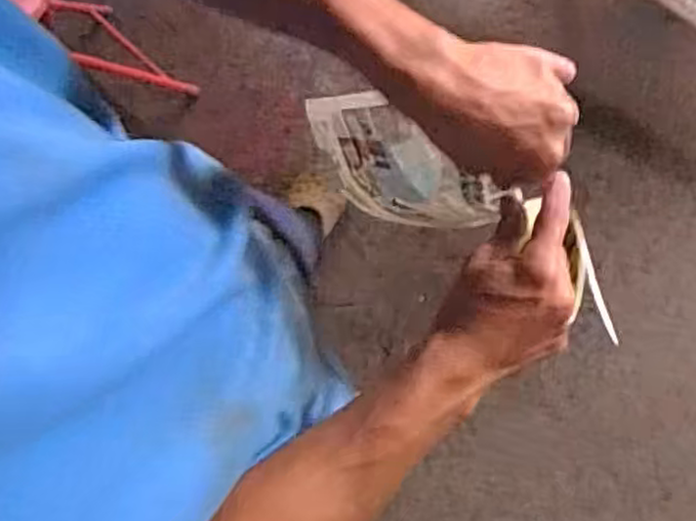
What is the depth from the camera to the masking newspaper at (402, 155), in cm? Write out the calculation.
Edges: (307, 99), (476, 228)
True span across the line of sight ≈ 17.4 cm
Span in the image = sqrt((476 - 307)^2 + (228 - 99)^2) = 213 px
Focal length ≈ 710 px
Distance from the camera = focal length * true span / span in the image = 710 * 17.4 / 213 = 58.0 cm
